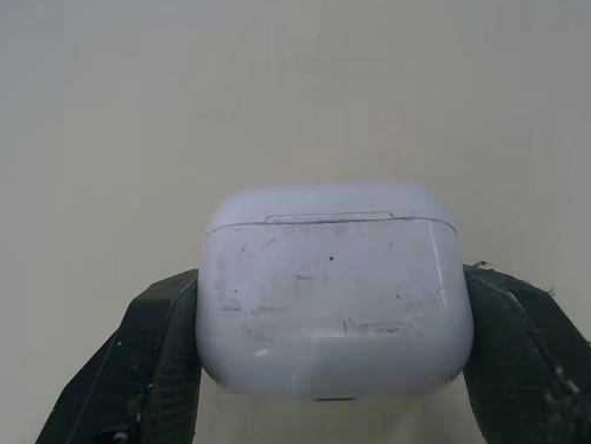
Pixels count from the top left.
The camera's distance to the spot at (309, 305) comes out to 79 mm.
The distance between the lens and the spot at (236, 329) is 78 mm.
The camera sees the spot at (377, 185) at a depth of 92 mm.
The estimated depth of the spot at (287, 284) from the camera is 81 mm.
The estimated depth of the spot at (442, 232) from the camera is 86 mm.
